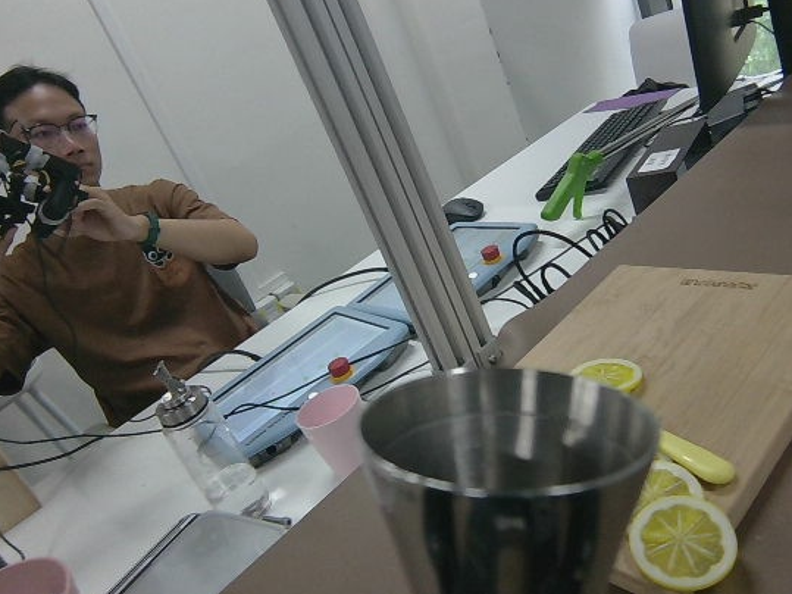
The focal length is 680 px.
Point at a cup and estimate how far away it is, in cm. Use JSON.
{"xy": [495, 538], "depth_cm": 18.2}
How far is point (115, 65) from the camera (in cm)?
226.4
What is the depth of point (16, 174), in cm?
100.0
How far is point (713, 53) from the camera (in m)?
1.030
